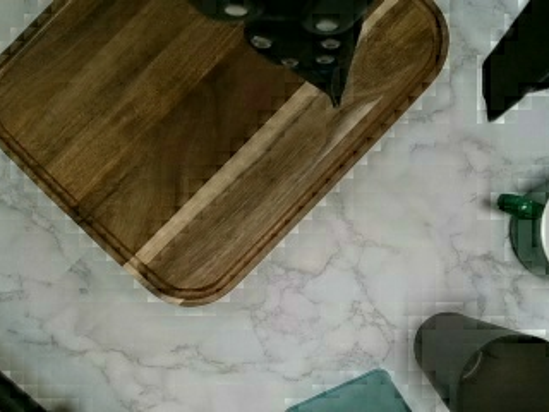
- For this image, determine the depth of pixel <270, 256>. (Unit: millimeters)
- 523 mm
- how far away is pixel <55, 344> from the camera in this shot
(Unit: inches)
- 20.8 in
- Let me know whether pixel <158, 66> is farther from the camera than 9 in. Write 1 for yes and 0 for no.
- 1
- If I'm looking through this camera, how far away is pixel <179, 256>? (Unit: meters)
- 0.511 m
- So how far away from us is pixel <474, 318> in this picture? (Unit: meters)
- 0.517 m
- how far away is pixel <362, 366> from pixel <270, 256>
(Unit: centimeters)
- 14.1 cm
